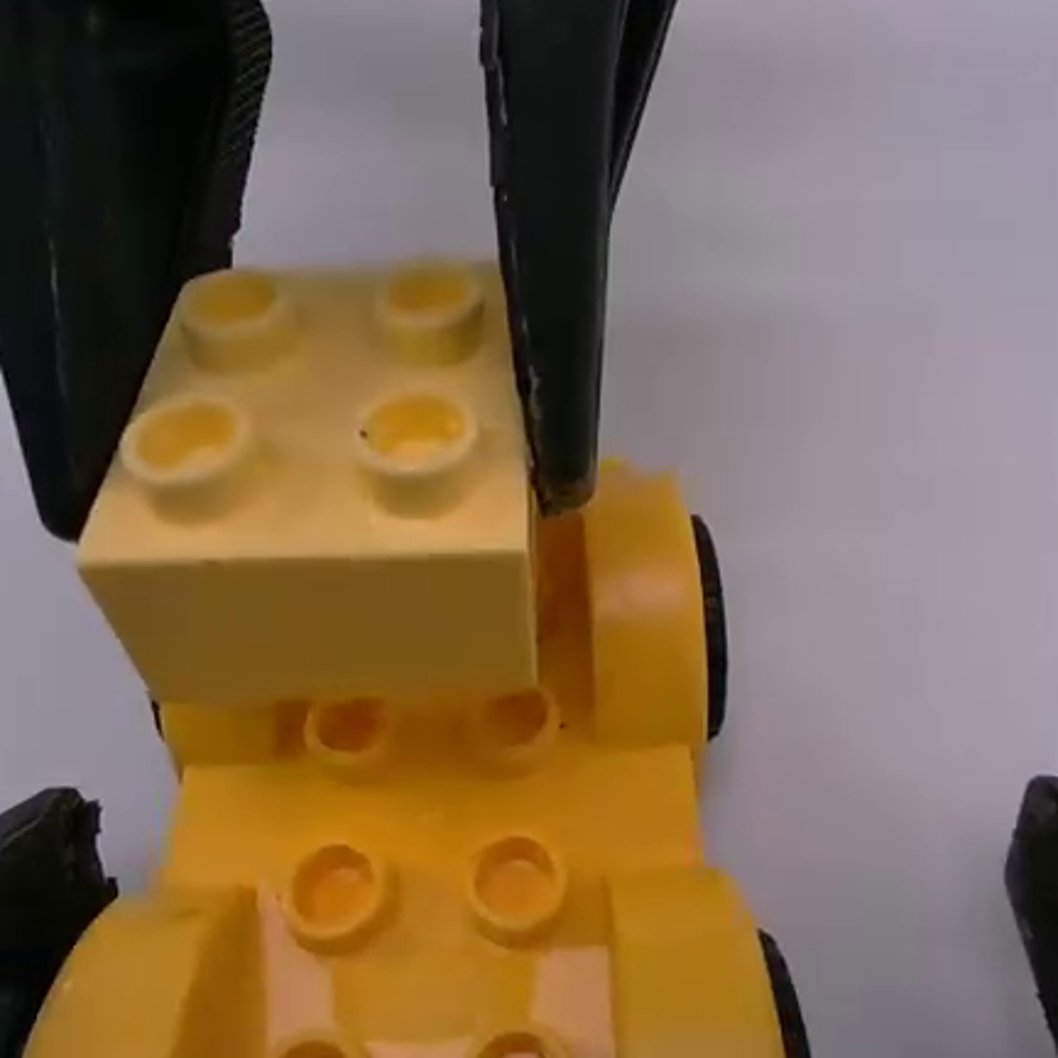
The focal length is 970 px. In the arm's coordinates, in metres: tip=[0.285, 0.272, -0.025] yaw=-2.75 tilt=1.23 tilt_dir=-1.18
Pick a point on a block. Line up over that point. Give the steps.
Block: at (309, 525)
Where the gripper would land: (556, 838)
Offset right in the image ≈ -0.016 m
Offset up in the image ≈ 0.005 m
Image right, in the arm's axes = (cos(yaw), sin(yaw)) = (cos(-2.75), sin(-2.75)) = (-0.924, -0.382)
Image up, in the arm's axes = (-sin(yaw), cos(yaw)) = (0.382, -0.924)
Move = offset right · image right + offset up · image up = -0.016 · (-0.924, -0.382) + 0.005 · (0.382, -0.924) = (0.017, 0.001) m
New position = tip + move = (0.285, 0.272) + (0.017, 0.001) = (0.302, 0.273) m
Distance to move = √(0.017² + 0.001²) = 0.017 m
Already lined up (within 0.02 m)? 0.017 < 0.02, so yes
